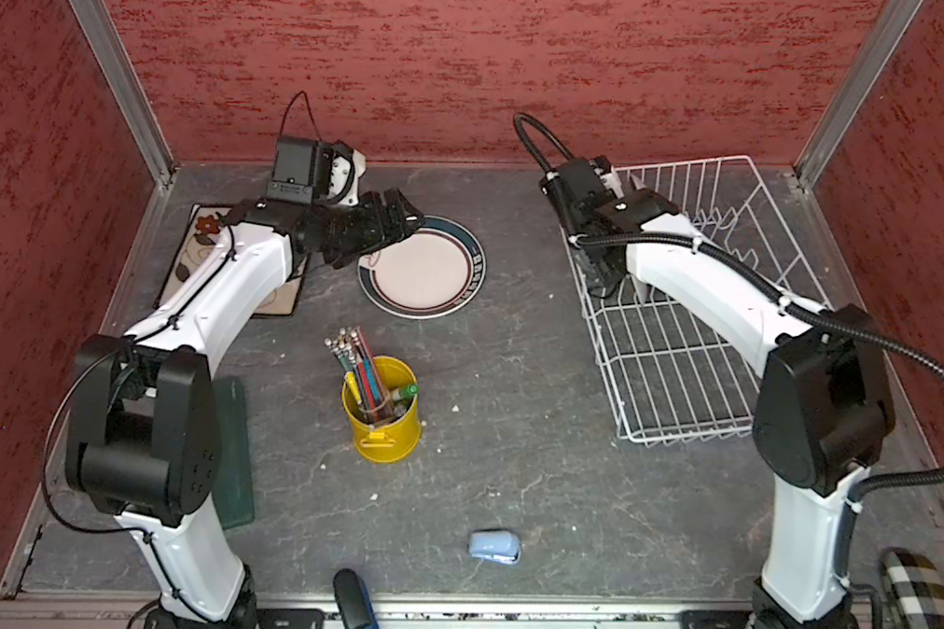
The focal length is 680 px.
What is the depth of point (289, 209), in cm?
67.9
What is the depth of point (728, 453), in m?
0.903
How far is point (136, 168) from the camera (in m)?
1.220
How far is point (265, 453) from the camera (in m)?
0.901
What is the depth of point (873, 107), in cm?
111.8
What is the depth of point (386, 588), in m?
0.795
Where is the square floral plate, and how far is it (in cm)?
(284, 299), 102.5 cm
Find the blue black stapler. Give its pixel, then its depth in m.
(348, 583), 0.746 m
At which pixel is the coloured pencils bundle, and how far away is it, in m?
(355, 356), 0.804 m
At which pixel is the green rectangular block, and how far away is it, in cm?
(232, 506), 83.9 cm
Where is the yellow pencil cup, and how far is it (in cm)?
(384, 426), 80.3 cm
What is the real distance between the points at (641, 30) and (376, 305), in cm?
59.3
